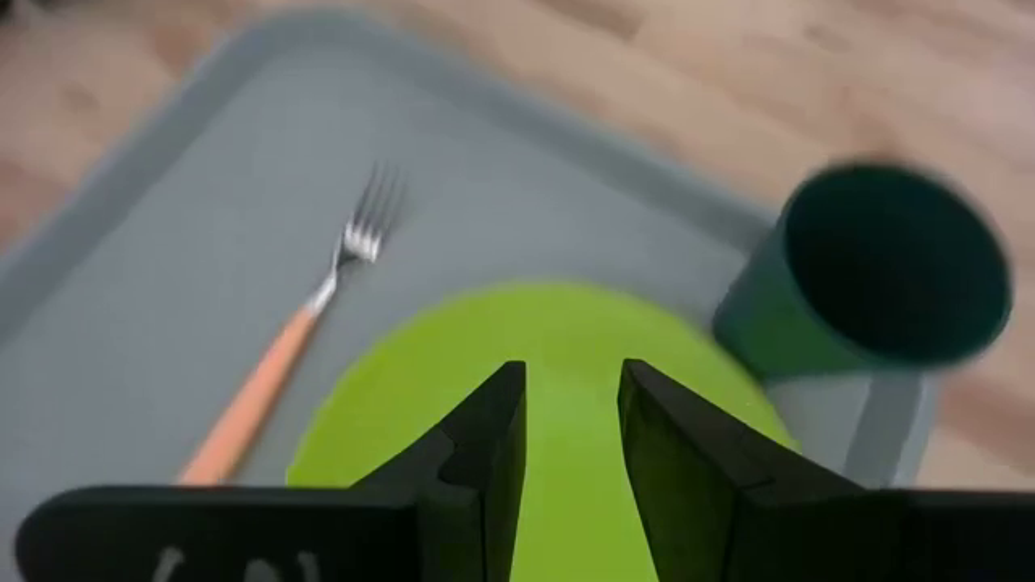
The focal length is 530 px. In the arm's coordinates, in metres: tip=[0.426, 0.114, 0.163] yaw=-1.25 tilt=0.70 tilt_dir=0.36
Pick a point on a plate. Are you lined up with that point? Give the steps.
Plate: pixel (421, 388)
Going straight down, the gripper lands at: (553, 440)
Offset right in the image ≈ -0.064 m
Offset up in the image ≈ 0.022 m
Image right, in the arm's axes = (cos(yaw), sin(yaw)) = (cos(-1.25), sin(-1.25)) = (0.315, -0.949)
Image up, in the arm's axes = (-sin(yaw), cos(yaw)) = (0.949, 0.315)
Move = offset right × image right + offset up × image up = -0.064 × (0.315, -0.949) + 0.022 × (0.949, 0.315) = (0.001, 0.068) m
Target = tip + move = (0.426, 0.114) + (0.001, 0.068) = (0.427, 0.182) m
Distance to move = √(0.001² + 0.068²) = 0.068 m
Lined up (within 0.02 m)? 0.068 ≥ 0.02, so no
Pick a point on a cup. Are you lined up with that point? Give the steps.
Cup: pixel (872, 267)
Going straight down, the gripper lands at: (553, 440)
Offset right in the image ≈ 0.137 m
Offset up in the image ≈ 0.067 m
Image right, in the arm's axes = (cos(yaw), sin(yaw)) = (cos(-1.25), sin(-1.25)) = (0.315, -0.949)
Image up, in the arm's axes = (-sin(yaw), cos(yaw)) = (0.949, 0.315)
Move = offset right × image right + offset up × image up = 0.137 × (0.315, -0.949) + 0.067 × (0.949, 0.315) = (0.107, -0.109) m
Target = tip + move = (0.426, 0.114) + (0.107, -0.109) = (0.533, 0.005) m
Distance to move = √(0.107² + (-0.109)²) = 0.153 m
Lined up (within 0.02 m)? 0.153 ≥ 0.02, so no
